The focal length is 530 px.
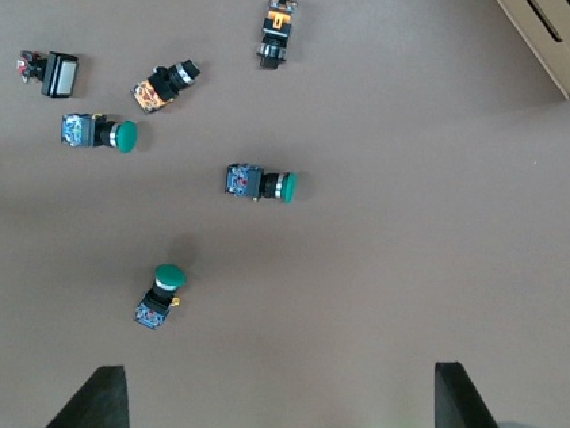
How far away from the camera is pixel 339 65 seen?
596 millimetres

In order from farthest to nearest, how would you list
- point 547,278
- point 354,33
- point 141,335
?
point 141,335, point 547,278, point 354,33

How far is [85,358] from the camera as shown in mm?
727

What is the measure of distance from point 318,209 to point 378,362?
8.73 inches

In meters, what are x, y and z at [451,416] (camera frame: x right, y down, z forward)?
(0.041, 0.050, 0.130)

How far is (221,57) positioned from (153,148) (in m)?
0.14

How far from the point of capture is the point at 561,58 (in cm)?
52.1

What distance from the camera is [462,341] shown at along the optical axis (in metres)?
0.68

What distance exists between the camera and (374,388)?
70.5cm

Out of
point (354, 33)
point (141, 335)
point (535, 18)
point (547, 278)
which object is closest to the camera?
point (535, 18)

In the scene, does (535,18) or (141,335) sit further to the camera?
(141,335)

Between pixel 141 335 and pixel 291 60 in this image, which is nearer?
pixel 291 60

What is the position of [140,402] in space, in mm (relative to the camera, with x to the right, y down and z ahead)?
(-196, 256, 739)

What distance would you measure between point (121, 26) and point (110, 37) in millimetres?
18

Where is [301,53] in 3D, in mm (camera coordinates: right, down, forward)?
(19, -186, 596)

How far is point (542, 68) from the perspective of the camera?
57.6 cm

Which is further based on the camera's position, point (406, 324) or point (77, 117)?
point (406, 324)

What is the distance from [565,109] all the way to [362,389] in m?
0.44

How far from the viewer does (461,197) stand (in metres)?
0.62

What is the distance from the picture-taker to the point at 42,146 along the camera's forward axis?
2.140ft

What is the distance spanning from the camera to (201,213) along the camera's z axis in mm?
658

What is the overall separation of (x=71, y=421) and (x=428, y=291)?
23.11 inches

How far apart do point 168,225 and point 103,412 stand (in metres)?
0.54
